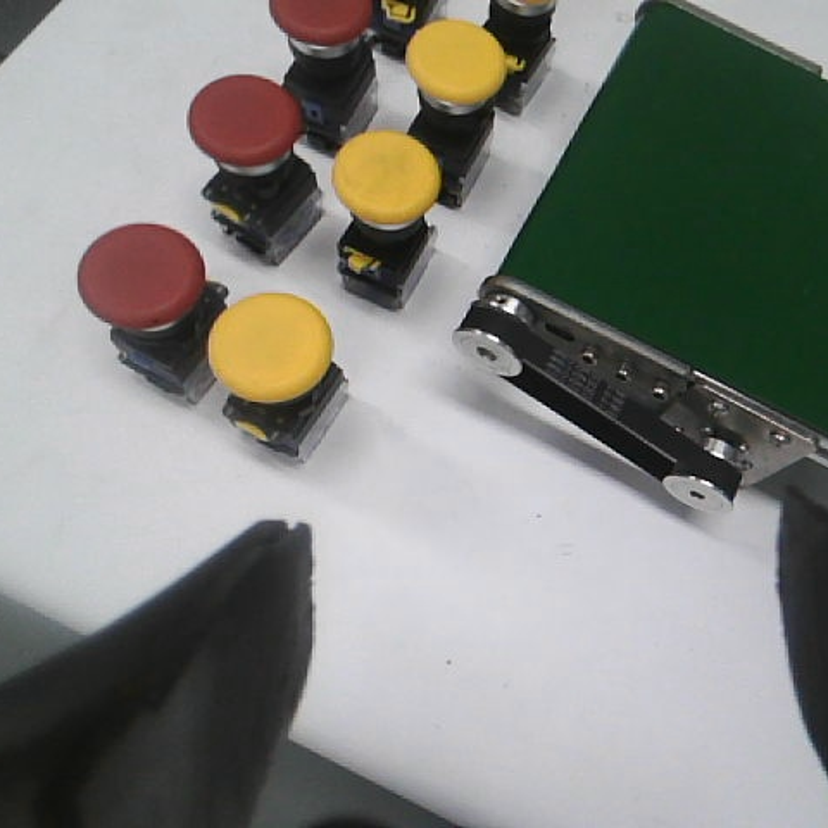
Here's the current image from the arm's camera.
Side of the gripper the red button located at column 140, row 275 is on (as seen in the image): left
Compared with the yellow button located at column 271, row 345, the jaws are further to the right in the image.
